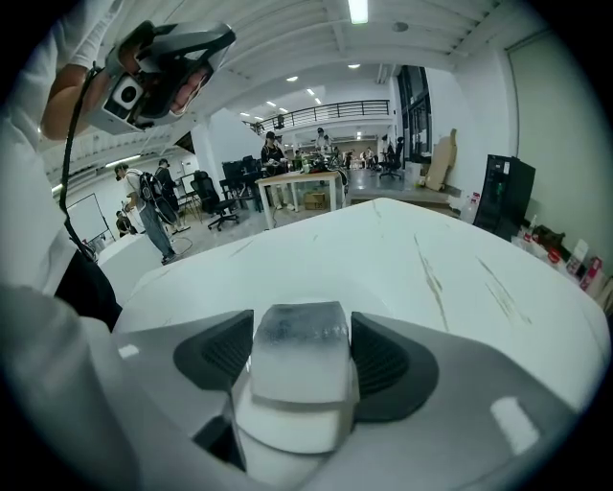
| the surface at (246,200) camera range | 3.4 m. |
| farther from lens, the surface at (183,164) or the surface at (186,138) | The surface at (183,164). |
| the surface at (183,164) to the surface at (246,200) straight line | 4.4 m. |
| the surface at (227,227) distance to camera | 2.7 m. |
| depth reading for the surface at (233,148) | 3.9 m. |
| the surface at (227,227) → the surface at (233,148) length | 3.1 m. |
